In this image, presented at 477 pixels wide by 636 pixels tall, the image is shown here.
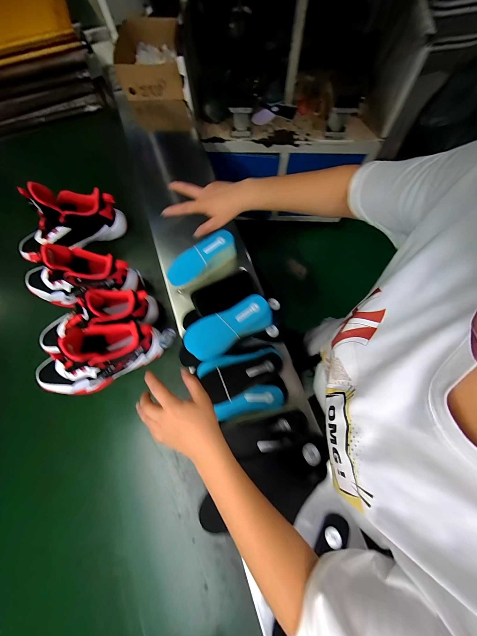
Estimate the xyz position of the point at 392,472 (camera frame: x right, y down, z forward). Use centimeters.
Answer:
(13.1, 13.1, 19.1)

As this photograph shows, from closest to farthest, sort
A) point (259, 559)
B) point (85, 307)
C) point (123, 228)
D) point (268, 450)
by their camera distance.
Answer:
1. point (259, 559)
2. point (268, 450)
3. point (85, 307)
4. point (123, 228)

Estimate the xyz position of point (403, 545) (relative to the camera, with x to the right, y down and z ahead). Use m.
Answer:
(0.127, 0.176, 0.174)

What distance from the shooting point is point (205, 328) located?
0.511 metres

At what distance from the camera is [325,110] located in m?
0.911

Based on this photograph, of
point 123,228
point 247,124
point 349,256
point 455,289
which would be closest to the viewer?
point 455,289

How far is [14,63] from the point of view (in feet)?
2.494

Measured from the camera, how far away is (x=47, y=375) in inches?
19.88

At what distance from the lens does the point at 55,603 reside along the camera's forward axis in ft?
1.389

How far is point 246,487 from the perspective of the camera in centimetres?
24.9

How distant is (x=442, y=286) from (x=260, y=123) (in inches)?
40.80

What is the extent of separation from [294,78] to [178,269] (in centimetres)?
103.0

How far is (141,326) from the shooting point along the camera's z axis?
1.556ft

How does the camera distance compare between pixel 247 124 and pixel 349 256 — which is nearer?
pixel 247 124

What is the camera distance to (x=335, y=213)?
0.365 m

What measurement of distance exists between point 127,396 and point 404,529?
1.835 ft

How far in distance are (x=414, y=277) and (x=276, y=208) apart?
247 millimetres

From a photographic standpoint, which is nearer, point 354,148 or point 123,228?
point 123,228

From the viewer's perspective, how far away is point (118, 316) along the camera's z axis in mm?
490

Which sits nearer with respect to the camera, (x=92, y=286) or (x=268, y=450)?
(x=268, y=450)

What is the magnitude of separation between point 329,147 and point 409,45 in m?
0.359

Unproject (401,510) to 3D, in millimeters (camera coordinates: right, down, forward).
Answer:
(133, 157, 183)

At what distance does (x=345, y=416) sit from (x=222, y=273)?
18.62 inches
